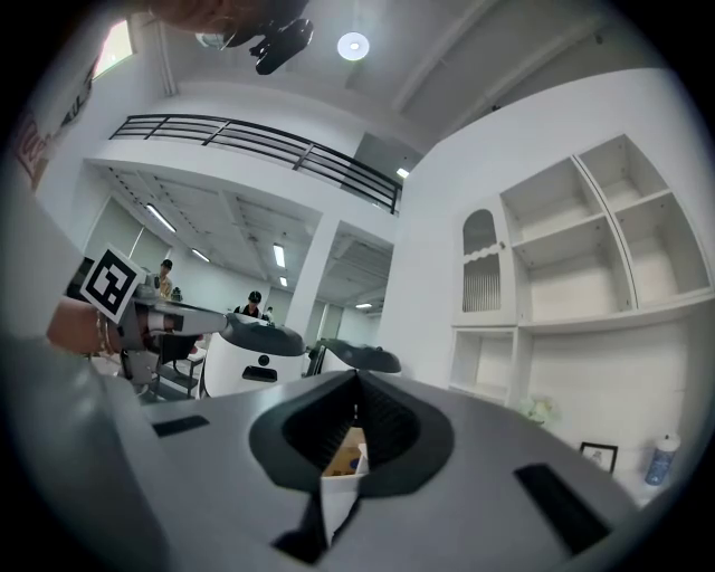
Can you see whether the spot at pixel [274, 221] or the spot at pixel [210, 267] is farther from the camera? Tell me briefly. Answer: The spot at pixel [210, 267] sits farther back.
Can you see whether the spot at pixel [487, 359] or the spot at pixel [254, 216] is farther from the camera? Tell me briefly. Answer: The spot at pixel [254, 216] sits farther back.
Taking depth into account, what's the distance between the spot at pixel [487, 359] and the spot at pixel [274, 221] (feet)? No need to be exact. Tell me briefly. Answer: About 10 ft, straight-line.
Camera-to-spot at pixel [297, 221] range (feet)? No need to be exact. Tell me briefly. Answer: 8 ft from the camera.
Taking 20 ft as the threshold, is the spot at pixel [362, 181] beyond it from the camera? True or false? Answer: False
I need the actual distance from the spot at pixel [254, 216] to the spot at pixel [297, 221], not the on-screen one. Measure in feet. No need to be exact. Tell me briefly. Answer: Roughly 3 ft.
Looking at this photo, what's the depth of the spot at pixel [329, 151] (feet)? No need to be exact. Tell me briefly. Answer: 7 ft.
